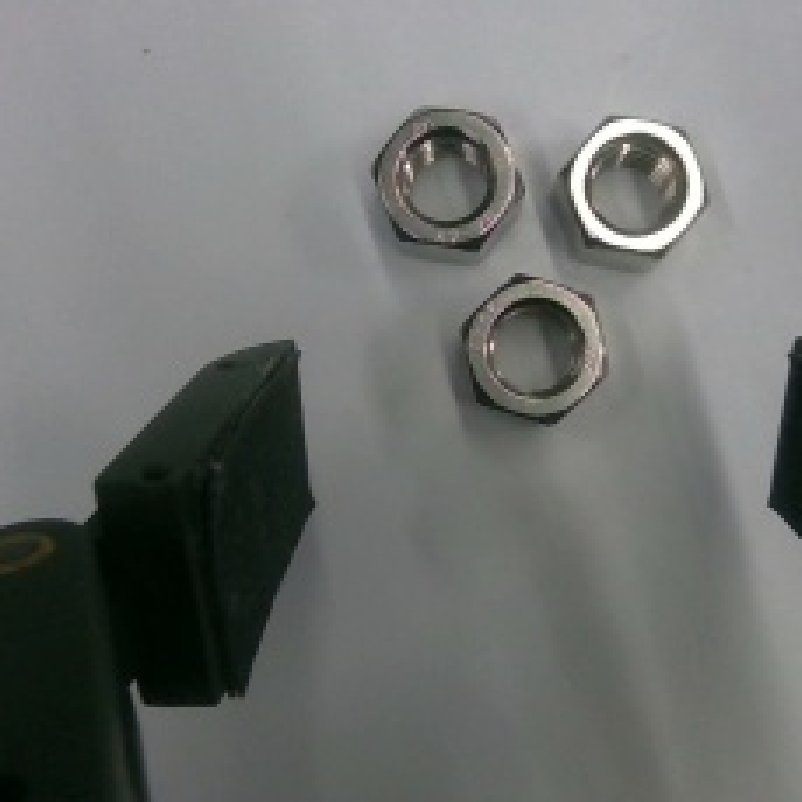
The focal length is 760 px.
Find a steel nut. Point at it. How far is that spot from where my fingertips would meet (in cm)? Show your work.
Where the fingertips would meet: pixel (549, 457), depth ≈ 11.2 cm
Steel nut: pixel (642, 145), depth ≈ 11.6 cm
Forward = object depth − fingertip depth = 11.6 − 11.2 = 0.4 cm
Right of the fingertips ≈ 1.5 cm
Down from the fingertips ≈ -4.7 cm
Distance = √(forward² + right² + down²) = √(0.4² + 1.5² + (-4.7)²) = 4.9 cm
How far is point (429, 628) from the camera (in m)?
0.12
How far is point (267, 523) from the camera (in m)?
0.09
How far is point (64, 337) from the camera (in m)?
0.12
